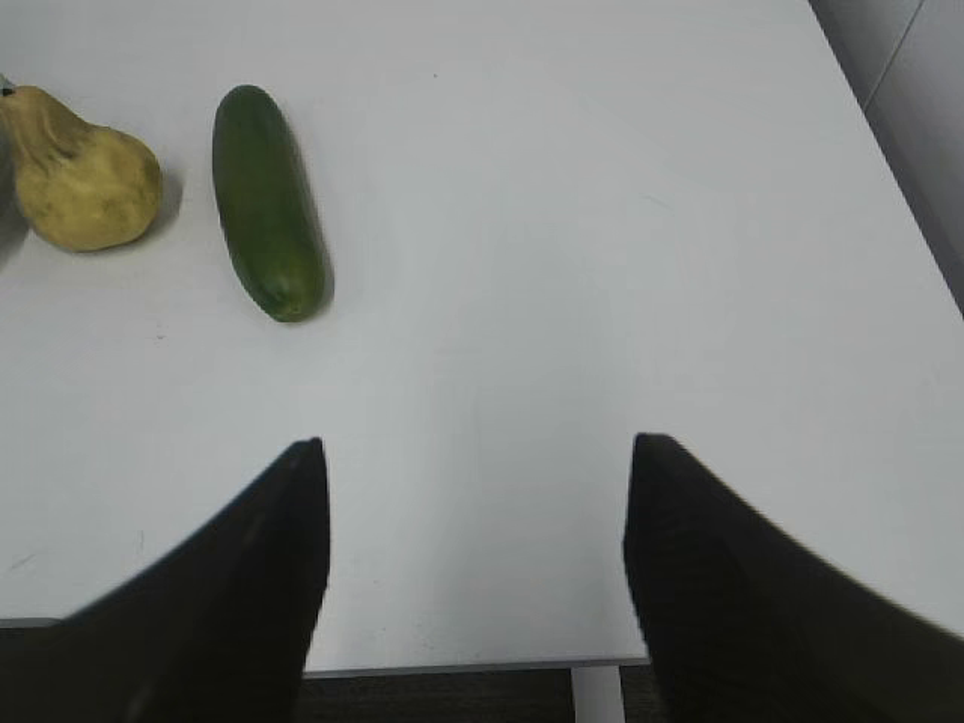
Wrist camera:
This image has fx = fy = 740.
### Forward distance along the gripper's pointing direction, fingertips to the pear seen at 83,181, in cm? Round it.
around 28 cm

### Do we move right or left to line up with the pear seen at 83,181?
left

